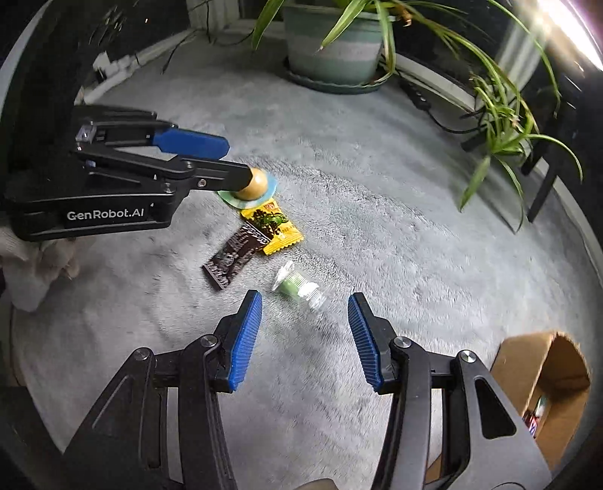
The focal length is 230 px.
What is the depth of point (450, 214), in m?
0.181
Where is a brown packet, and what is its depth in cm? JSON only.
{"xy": [222, 267], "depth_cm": 15.4}
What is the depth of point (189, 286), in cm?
15.1
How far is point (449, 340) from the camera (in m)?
0.136
